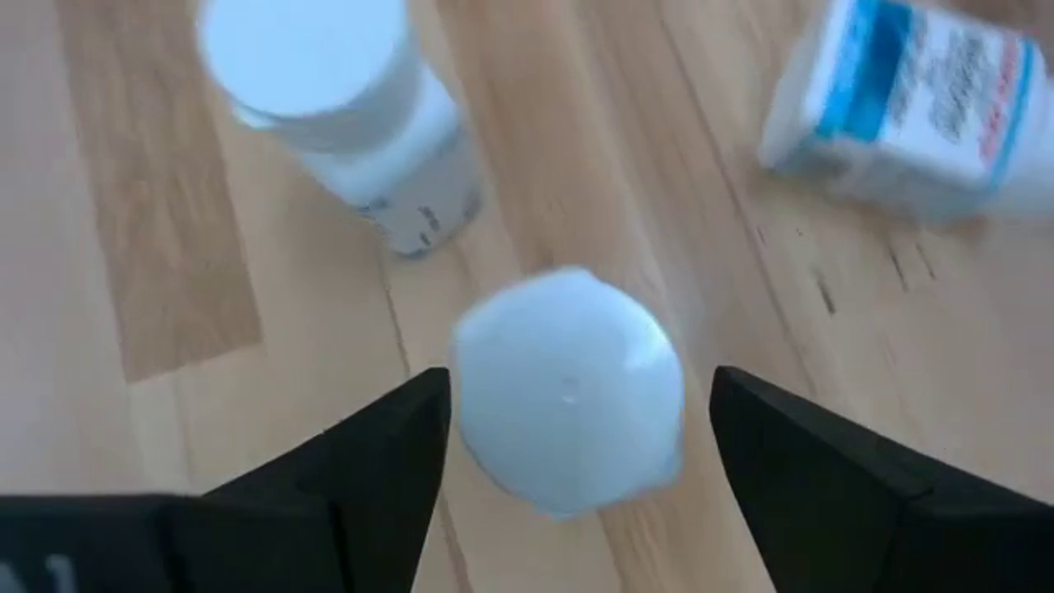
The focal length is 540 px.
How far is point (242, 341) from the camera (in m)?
0.176
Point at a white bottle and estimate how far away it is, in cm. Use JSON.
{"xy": [323, 74], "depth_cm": 9.9}
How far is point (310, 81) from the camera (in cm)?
9.9
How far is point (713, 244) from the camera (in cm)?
18.0
